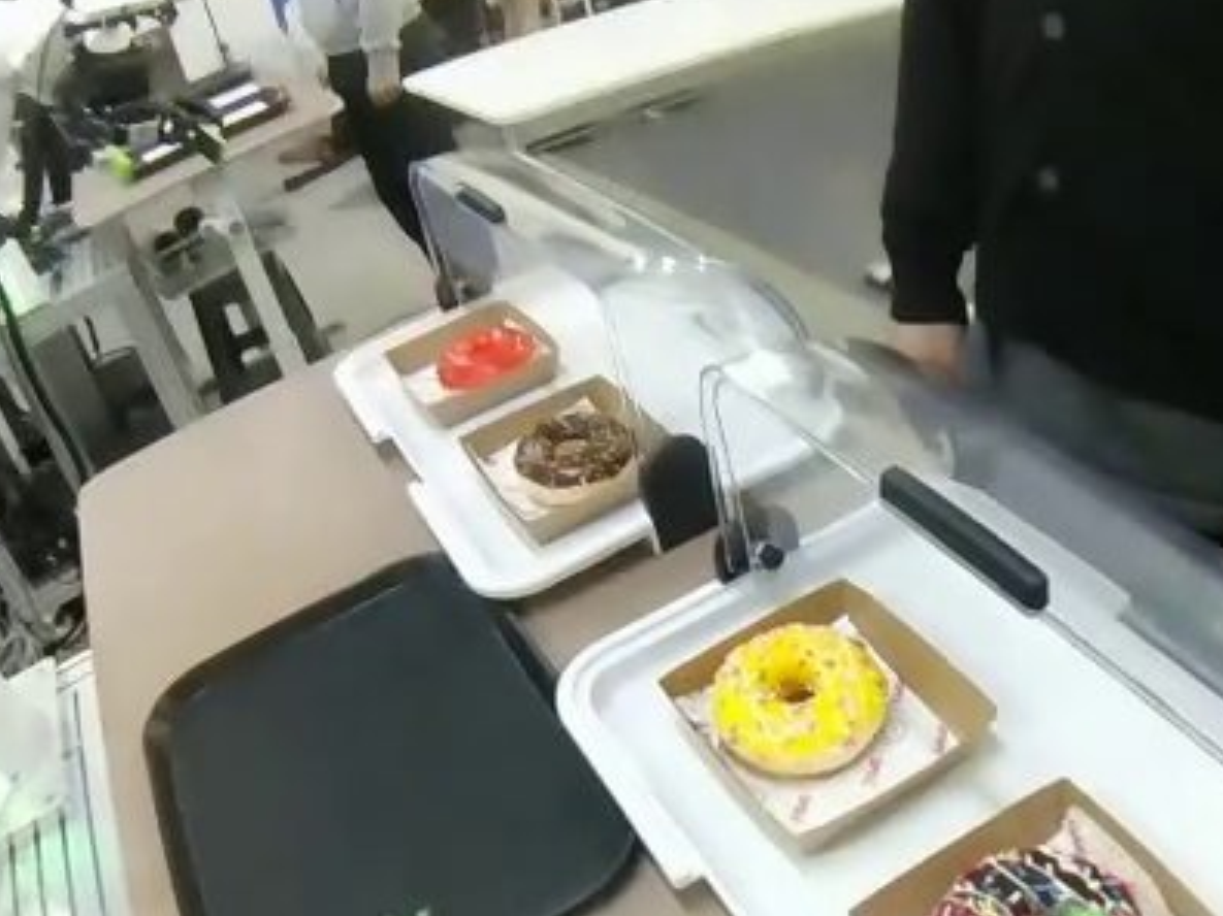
**Question:** Where should a highlight box go to cover the small brown cardboard box at (918,663), left or right?
**Answer:** right

**Question:** If the yellow donut at (800,694) is the target, which direction of camera turn would worsen the aim, left or right?
**Answer:** left

